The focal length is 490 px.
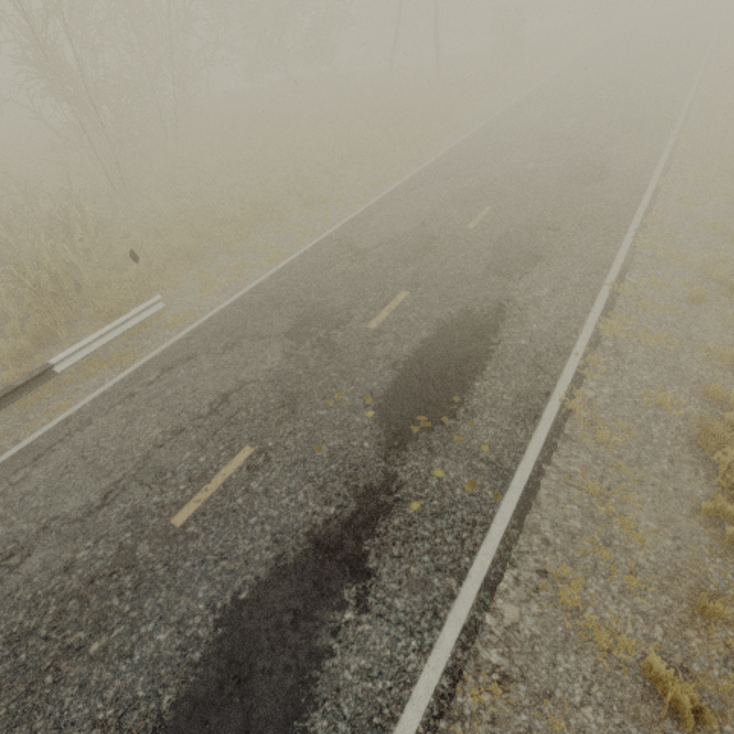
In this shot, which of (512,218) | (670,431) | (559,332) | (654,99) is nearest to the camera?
(670,431)

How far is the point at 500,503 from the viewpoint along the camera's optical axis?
251 inches

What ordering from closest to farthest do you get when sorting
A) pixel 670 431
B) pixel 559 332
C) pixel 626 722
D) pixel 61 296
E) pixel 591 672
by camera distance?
pixel 626 722
pixel 591 672
pixel 670 431
pixel 559 332
pixel 61 296

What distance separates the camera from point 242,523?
6.23 metres

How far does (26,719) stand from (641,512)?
287 inches

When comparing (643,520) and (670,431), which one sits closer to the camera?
(643,520)

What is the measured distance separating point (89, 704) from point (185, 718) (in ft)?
3.35

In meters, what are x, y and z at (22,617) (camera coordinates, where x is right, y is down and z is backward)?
(-4.00, 2.90, -5.39)

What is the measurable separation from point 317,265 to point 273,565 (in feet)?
26.1

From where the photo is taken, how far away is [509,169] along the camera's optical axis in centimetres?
1629

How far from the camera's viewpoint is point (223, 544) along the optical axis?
6001 mm

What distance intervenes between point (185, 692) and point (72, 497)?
3.45 m

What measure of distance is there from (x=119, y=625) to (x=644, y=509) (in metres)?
6.53

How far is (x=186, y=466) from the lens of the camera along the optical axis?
7.05m

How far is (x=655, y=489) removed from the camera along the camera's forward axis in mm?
6608

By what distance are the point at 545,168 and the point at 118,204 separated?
14290 mm

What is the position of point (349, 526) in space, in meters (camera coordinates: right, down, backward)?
(-0.23, 2.03, -6.15)

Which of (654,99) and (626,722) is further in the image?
(654,99)

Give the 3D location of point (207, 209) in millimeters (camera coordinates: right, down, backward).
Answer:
(-5004, -4908, -15186)

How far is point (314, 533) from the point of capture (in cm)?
607

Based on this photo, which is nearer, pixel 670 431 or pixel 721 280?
pixel 670 431

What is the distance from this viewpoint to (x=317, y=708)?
4603 mm
